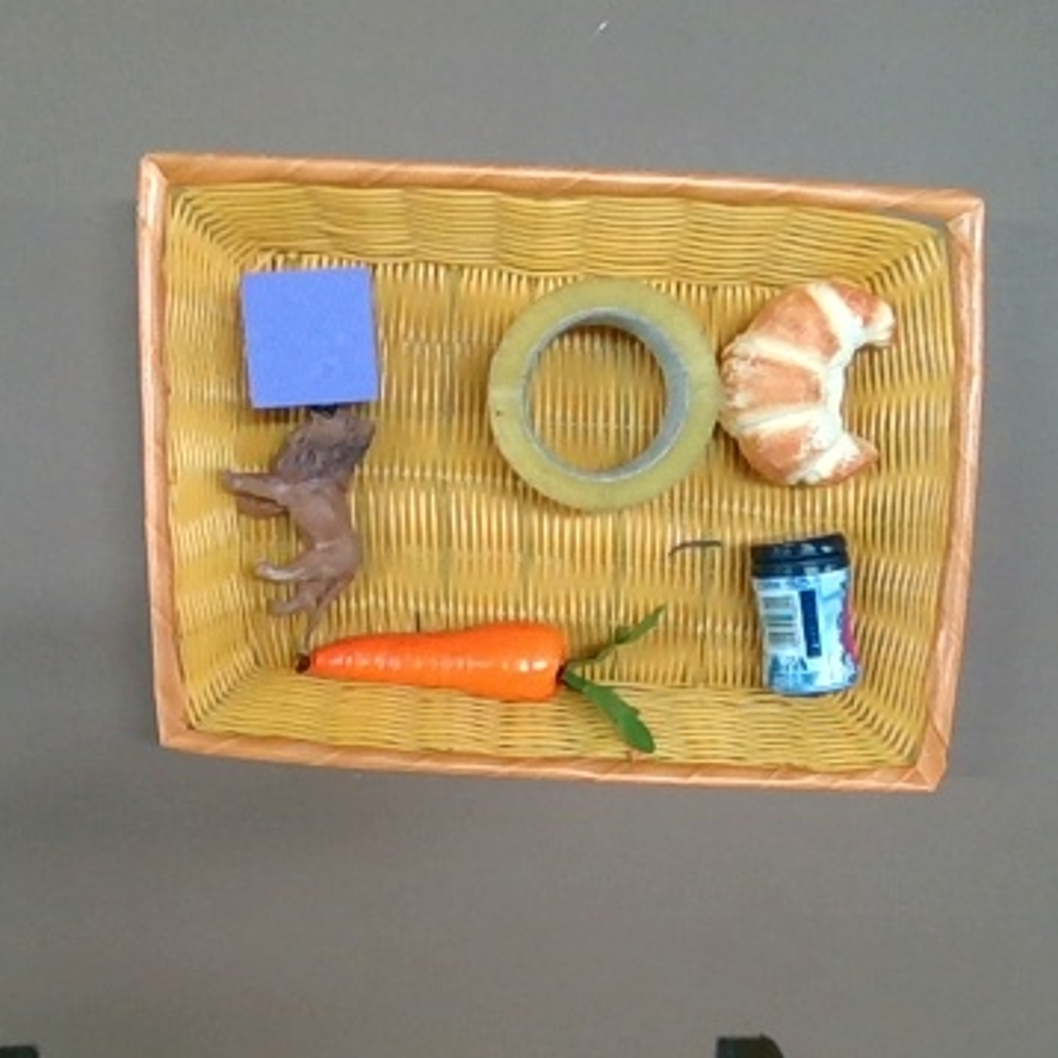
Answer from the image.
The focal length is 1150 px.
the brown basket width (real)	39.2 cm.
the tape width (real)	11.0 cm.
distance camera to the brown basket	56.2 cm.
